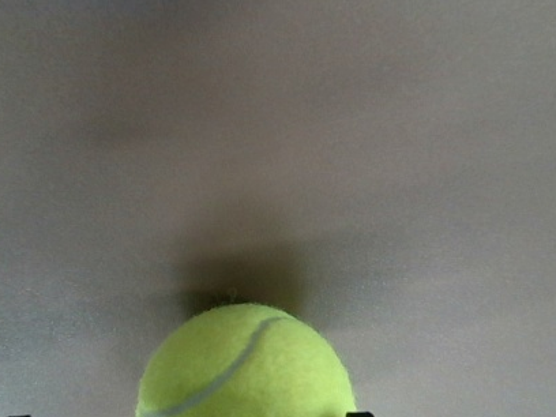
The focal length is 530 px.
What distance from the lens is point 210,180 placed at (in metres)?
0.145

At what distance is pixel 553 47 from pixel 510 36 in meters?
0.012

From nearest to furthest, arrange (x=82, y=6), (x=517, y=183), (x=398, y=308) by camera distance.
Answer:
1. (x=82, y=6)
2. (x=517, y=183)
3. (x=398, y=308)

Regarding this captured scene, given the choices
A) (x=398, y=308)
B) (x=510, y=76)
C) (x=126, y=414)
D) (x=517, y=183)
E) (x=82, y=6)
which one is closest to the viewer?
(x=82, y=6)

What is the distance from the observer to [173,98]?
0.423 ft

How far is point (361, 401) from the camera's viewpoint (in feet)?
0.718

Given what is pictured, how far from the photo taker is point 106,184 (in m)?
0.142

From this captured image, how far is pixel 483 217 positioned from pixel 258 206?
0.222 feet

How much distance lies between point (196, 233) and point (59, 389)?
97 mm

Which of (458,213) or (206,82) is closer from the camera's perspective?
(206,82)

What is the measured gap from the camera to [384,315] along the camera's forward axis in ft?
0.614

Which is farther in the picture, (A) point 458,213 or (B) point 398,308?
(B) point 398,308

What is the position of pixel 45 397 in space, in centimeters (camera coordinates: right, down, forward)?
(-9.3, 7.5, 19.9)

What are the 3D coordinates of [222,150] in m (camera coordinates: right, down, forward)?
(-0.015, -0.015, 0.140)

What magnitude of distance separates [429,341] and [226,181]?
0.104 metres

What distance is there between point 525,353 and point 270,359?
116 millimetres

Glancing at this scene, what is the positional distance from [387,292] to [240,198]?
6.4 centimetres

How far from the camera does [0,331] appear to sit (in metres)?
0.173

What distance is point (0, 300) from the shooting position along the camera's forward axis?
0.539ft

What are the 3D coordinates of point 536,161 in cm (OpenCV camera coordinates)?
(7.0, -1.3, 15.2)

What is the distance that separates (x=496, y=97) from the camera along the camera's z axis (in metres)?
0.139

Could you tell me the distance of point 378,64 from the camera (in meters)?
0.130
